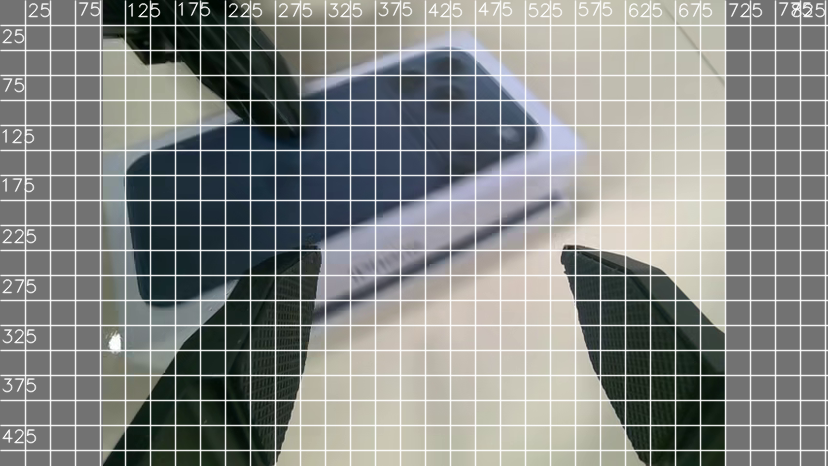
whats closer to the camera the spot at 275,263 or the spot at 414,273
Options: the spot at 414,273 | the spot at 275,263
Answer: the spot at 275,263
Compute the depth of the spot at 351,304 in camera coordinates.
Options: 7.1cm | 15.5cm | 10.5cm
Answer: 15.5cm
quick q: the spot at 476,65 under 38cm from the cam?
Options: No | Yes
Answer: Yes
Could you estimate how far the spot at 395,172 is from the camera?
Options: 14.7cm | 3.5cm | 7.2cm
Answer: 14.7cm
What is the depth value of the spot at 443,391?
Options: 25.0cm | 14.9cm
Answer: 14.9cm
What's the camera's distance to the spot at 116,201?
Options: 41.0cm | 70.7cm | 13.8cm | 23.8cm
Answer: 13.8cm
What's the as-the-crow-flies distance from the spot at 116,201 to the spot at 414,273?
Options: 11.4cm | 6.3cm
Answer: 11.4cm
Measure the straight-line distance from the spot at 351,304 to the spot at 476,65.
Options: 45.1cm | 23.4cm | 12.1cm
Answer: 12.1cm
